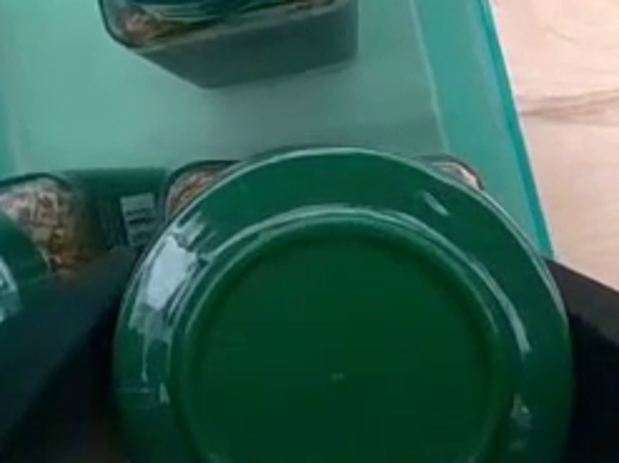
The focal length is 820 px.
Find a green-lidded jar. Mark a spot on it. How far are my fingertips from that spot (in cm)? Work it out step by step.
Where the fingertips would meet: pixel (307, 292), depth ≈ 11.0 cm
Green-lidded jar: pixel (344, 344), depth ≈ 7.7 cm
Forward = object depth − fingertip depth = 7.7 − 11.0 = -3.3 cm
Right of the fingertips ≈ 0.1 cm
Down from the fingertips ≈ -0.1 cm
Straight-line distance = √(forward² + right² + down²) = √((-3.3)² + 0.1² + (-0.1)²) = 3.3 cm
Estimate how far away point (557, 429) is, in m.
0.077
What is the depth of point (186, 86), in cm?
21.2
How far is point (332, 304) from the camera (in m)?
0.077
